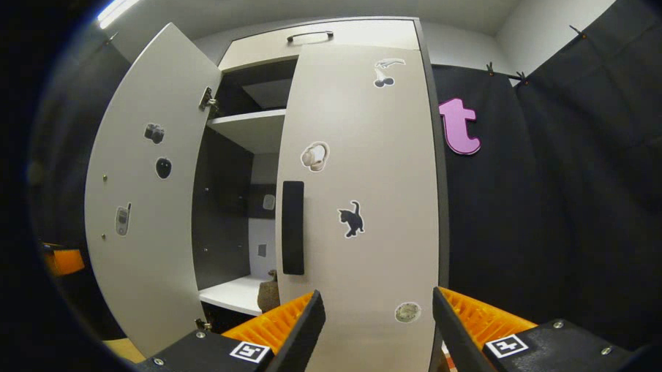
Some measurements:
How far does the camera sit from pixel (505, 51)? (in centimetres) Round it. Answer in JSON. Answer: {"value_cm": 123}
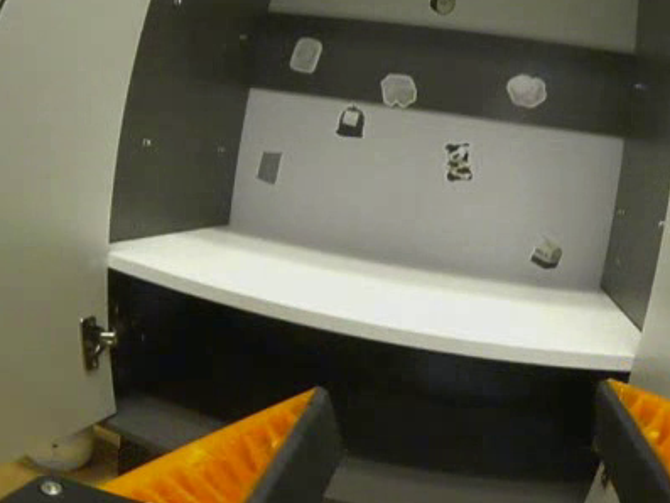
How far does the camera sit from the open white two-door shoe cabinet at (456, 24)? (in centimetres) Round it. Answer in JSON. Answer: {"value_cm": 62}
